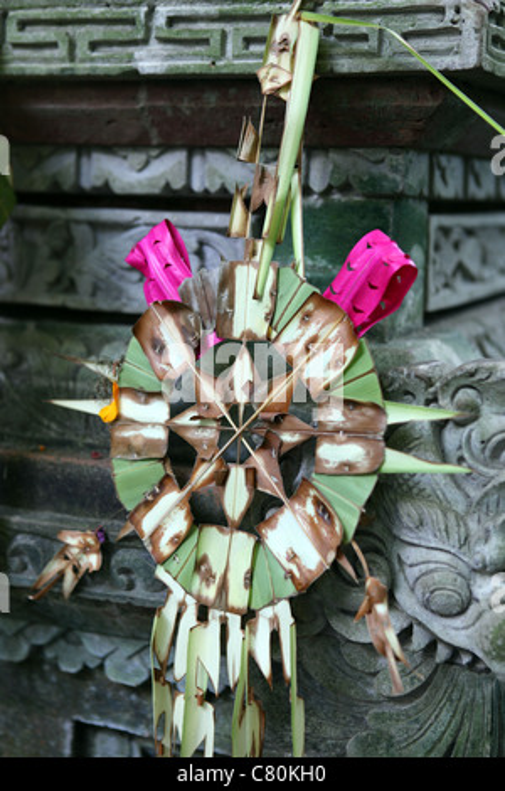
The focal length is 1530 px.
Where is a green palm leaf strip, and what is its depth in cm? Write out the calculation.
Pixel: (290, 148)
Edge pixels: (260, 297), (310, 27)
Span in the image = √((310 - 260)² + (297 - 27)²) = 275 px
Real span ≈ 22.7 cm
Depth = focal length × real span / span in the image = 1530 × 22.7 / 275 = 126.3 cm
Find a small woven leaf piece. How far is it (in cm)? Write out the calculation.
Pixel: (381, 623)
Edge pixels: (354, 542), (401, 692)
Span in the image = √((401 - 354)² + (692 - 542)²) = 157 px
Real span ≈ 12.6 cm
Depth = focal length × real span / span in the image = 1530 × 12.6 / 157 = 122.8 cm
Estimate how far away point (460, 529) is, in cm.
130.0
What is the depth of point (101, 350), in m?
1.498
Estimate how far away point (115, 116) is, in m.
1.450
